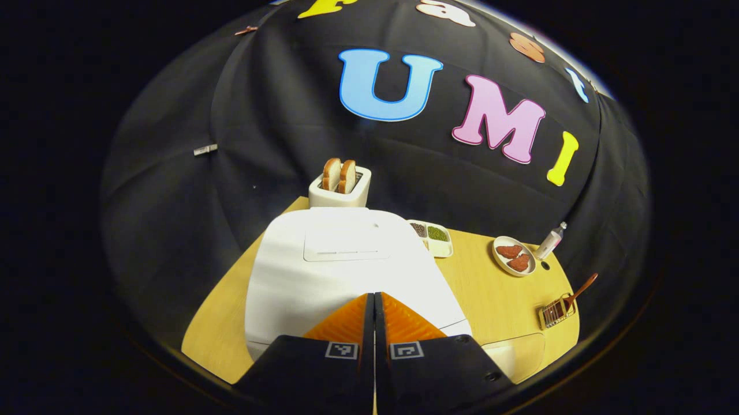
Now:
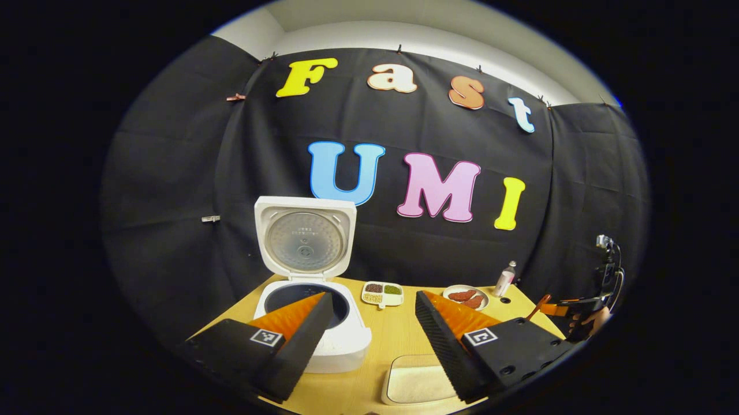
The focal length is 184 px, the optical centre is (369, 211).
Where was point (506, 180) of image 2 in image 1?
[564, 133]
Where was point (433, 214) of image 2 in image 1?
[492, 146]
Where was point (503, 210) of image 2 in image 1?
[557, 162]
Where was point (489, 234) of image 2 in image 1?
[540, 184]
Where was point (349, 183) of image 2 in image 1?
[393, 93]
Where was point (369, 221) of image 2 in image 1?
[414, 141]
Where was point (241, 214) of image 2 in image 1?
[244, 137]
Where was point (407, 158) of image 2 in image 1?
[470, 79]
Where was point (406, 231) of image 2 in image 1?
[458, 160]
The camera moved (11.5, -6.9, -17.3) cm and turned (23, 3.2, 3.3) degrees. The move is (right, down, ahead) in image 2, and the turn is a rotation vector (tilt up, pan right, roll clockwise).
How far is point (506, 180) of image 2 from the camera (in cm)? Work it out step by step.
Same point in image 1: (564, 133)
Lens distortion: too large to triangulate
Depth ≈ 68.7 cm
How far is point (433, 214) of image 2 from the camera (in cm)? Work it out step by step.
Same point in image 1: (492, 146)
Lens distortion: too large to triangulate
Depth ≈ 74.8 cm
